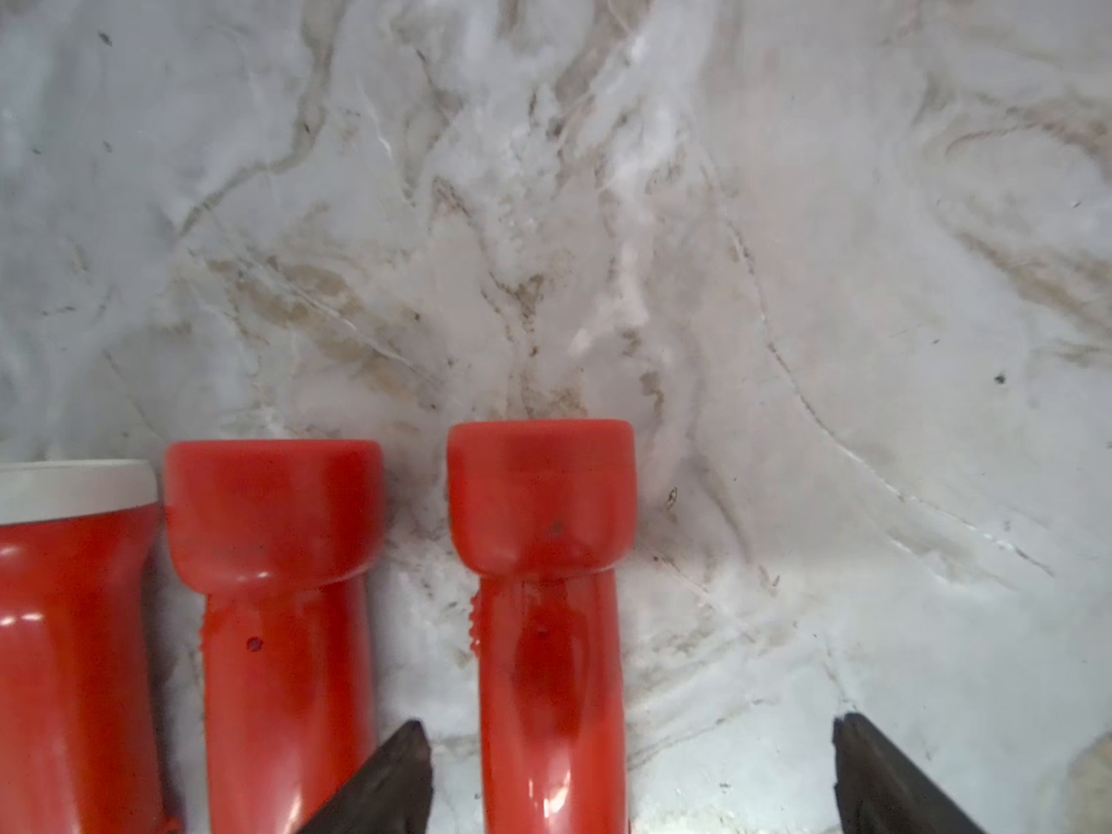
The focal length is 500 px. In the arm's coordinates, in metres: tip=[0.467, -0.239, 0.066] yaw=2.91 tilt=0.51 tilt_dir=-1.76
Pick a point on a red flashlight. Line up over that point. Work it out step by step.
Red flashlight: at (547, 616)
Where the gripper would land: (635, 652)
Offset right in the picture: about -0.019 m
Offset up in the picture: about 0.018 m
Picture right, in the arm's axes = (cos(yaw), sin(yaw)) = (cos(2.91), sin(2.91)) = (-0.973, 0.230)
Picture up, in the arm's axes = (-sin(yaw), cos(yaw)) = (-0.230, -0.973)
Move = offset right * picture right + offset up * picture up = -0.019 * (-0.973, 0.230) + 0.018 * (-0.230, -0.973) = (0.014, -0.022) m
New position = tip + move = (0.467, -0.239) + (0.014, -0.022) = (0.481, -0.261) m
Length of the move = sqrt(0.014^2 + (-0.022)^2) = 0.026 m
Lined up to begin with (within 0.02 m)? 0.026 >= 0.02, so no
